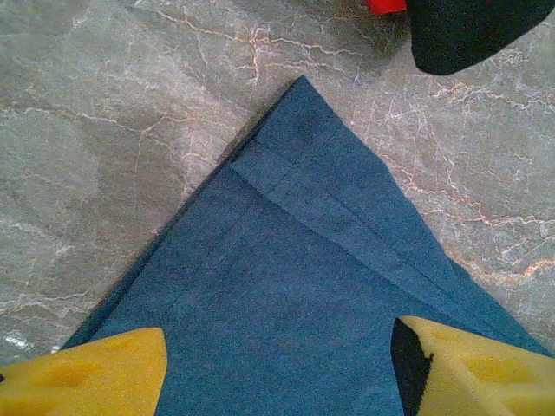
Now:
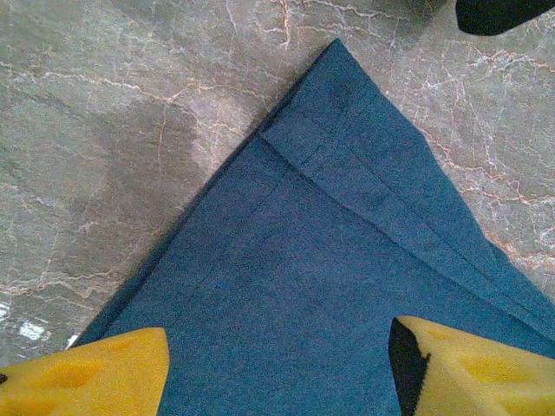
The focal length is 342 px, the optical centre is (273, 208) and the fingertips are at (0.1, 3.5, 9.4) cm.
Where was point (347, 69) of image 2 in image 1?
[310, 103]
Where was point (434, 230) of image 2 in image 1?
[397, 251]
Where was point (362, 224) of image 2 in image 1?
[329, 246]
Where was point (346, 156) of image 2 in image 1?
[311, 184]
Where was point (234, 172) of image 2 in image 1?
[205, 199]
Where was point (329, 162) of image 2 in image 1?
[294, 190]
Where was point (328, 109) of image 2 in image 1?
[292, 141]
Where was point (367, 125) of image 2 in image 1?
[330, 155]
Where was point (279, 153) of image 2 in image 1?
[247, 182]
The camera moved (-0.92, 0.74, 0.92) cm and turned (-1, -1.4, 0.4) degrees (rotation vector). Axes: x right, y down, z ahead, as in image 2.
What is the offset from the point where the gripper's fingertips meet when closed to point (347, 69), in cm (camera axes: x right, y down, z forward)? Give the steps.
Same point in image 1: (310, 103)
Lens distortion: small
Corrected for the turn = (310, 103) rotated by (1, 1.4, -0.4) degrees = (318, 96)
Parallax in x = 318 - 347 = -29 px
Pixels from centre = 318 - 273 = 45 px
Depth = (focal length · move right - pixels from centre · move ahead) / parallax = (342 · (-0.92) - 45 · 0.92) / (-29) = (-314.64 - 41.4) / (-29) = -356.04 / (-29) = 12.3 cm
Right of the camera = (x - centre x) · depth / focal length = (347 - 273) · 12.3 / 342 = 2.7 cm
Down from the camera = (y - centre y) · depth / focal length = (69 - 208) · 12.3 / 342 = -5.0 cm
From the fingertips = (right, down, depth) - fingertips = (2.7, -5.0, 12.3) - (0.1, 3.5, 9.4) = (2.6, -8.5, 2.9) cm
If I closed now, would that point be between the fingertips? no
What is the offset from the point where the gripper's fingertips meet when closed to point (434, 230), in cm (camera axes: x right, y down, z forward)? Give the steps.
Same point in image 1: (397, 251)
Lens distortion: small
Corrected for the turn = (397, 251) rotated by (1, 1.4, -0.4) degrees = (407, 244)
Parallax in x = 407 - 434 = -27 px
Pixels from centre = 407 - 273 = 134 px
Depth = (focal length · move right - pixels from centre · move ahead) / parallax = (342 · (-0.92) - 134 · 0.92) / (-27) = (-314.64 - 123.28) / (-27) = -437.92 / (-27) = 16.2 cm
Right of the camera = (x - centre x) · depth / focal length = (434 - 273) · 16.2 / 342 = 7.6 cm
Down from the camera = (y - centre y) · depth / focal length = (230 - 208) · 16.2 / 342 = 1.0 cm
From the fingertips = (right, down, depth) - fingertips = (7.6, 1.0, 16.2) - (0.1, 3.5, 9.4) = (7.5, -2.5, 6.8) cm
If I closed now, would that point be between the fingertips? no
